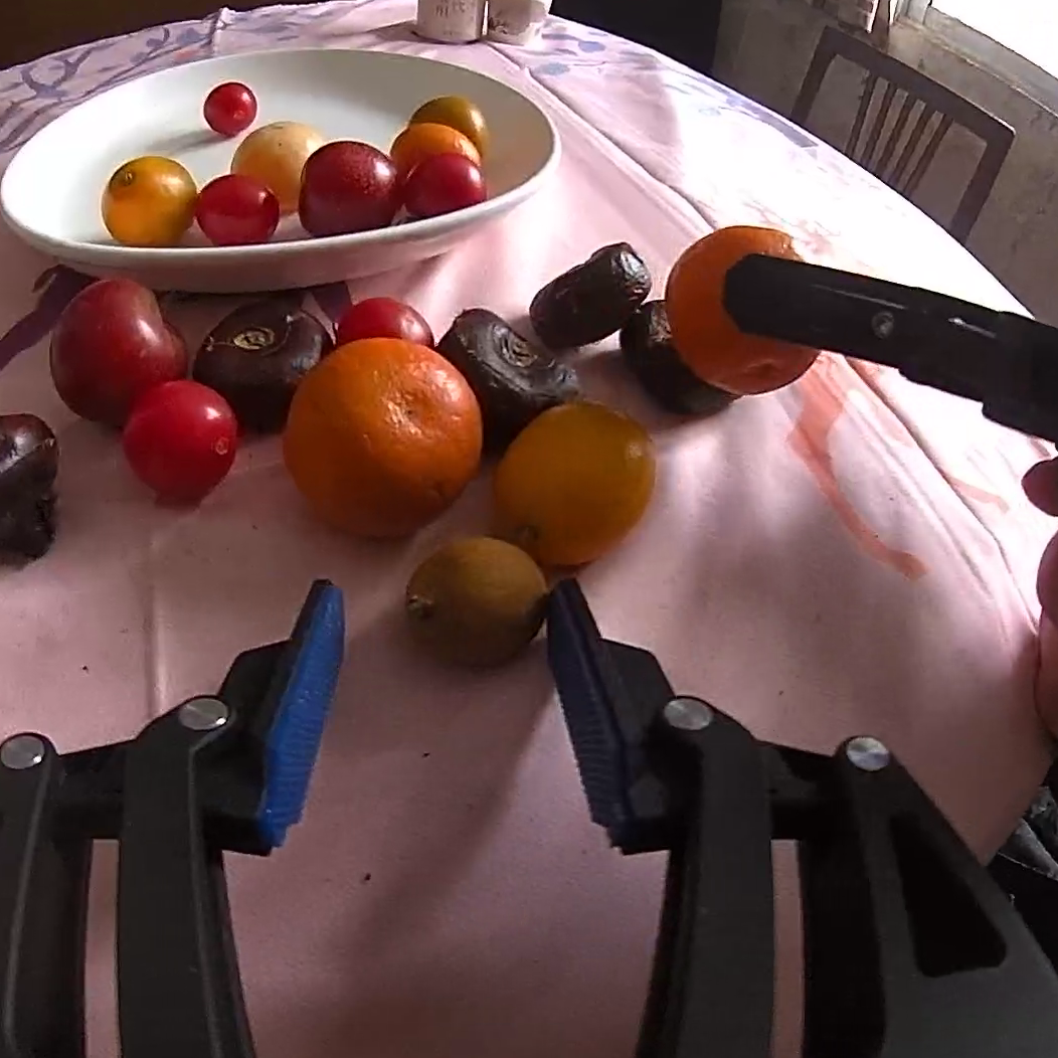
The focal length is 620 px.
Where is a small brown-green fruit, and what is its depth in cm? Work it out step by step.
Pixel: (478, 601)
Opposite edges: (460, 667), (490, 537)
Span in the image = sqrt((490 - 460)^2 + (667 - 537)^2) = 133 px
Real span ≈ 2.7 cm
Distance = focal length * real span / span in the image = 620 * 2.7 / 133 = 12.6 cm
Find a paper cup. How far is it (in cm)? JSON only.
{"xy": [520, 1], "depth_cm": 47.5}
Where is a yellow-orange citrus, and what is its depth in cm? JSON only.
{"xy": [573, 484], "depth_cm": 13.2}
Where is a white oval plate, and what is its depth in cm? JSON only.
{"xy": [272, 268], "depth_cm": 17.6}
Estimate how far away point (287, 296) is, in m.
0.20
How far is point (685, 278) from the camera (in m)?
0.14
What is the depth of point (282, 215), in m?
0.23
